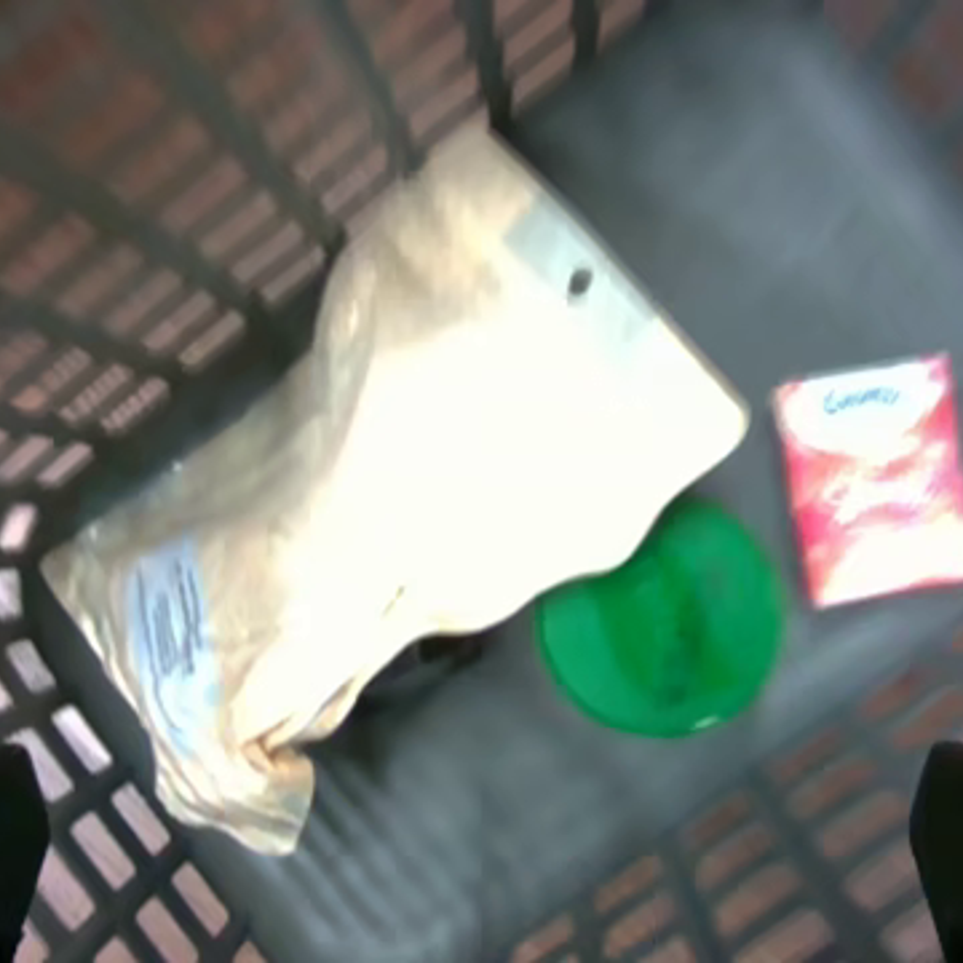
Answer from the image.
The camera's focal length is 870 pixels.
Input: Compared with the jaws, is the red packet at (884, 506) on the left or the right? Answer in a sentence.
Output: Measured against the claw, the red packet at (884, 506) lies right.
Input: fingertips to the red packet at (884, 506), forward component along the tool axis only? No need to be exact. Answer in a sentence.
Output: Moving straight along its axis, the tool tip reaches the level of the red packet at (884, 506) after 17 cm.
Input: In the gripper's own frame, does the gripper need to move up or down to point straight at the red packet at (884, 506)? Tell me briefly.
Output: Go down.
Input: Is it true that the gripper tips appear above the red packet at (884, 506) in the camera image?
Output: No.
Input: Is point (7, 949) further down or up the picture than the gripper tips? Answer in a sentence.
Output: In the picture, point (7, 949) appears further down.
